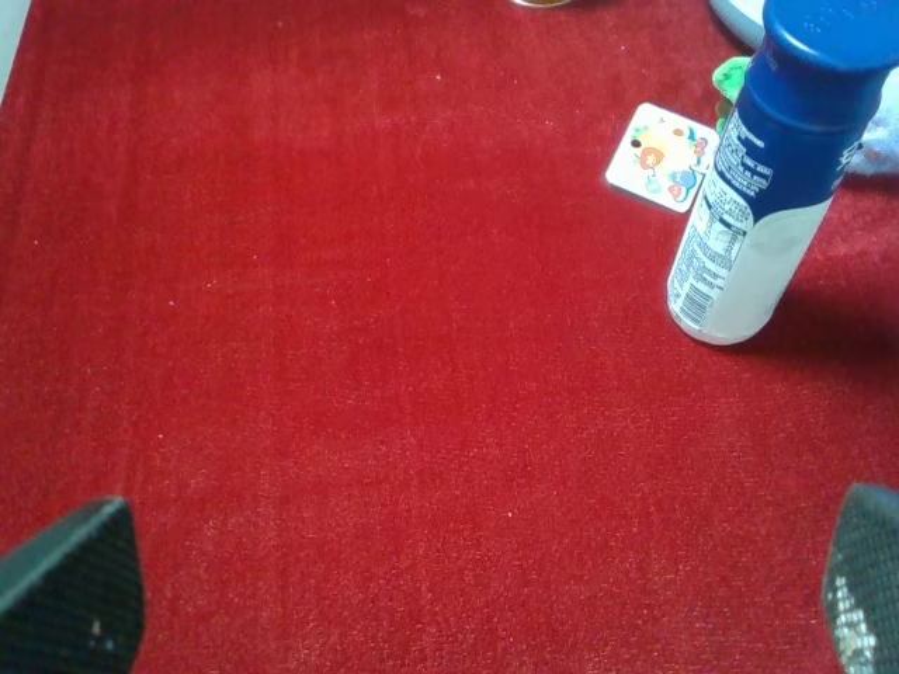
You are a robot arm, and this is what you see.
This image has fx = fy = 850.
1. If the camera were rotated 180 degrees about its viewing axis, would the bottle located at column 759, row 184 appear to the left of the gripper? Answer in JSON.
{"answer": "yes"}
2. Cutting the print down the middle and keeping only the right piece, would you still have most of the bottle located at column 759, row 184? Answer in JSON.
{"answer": "yes"}
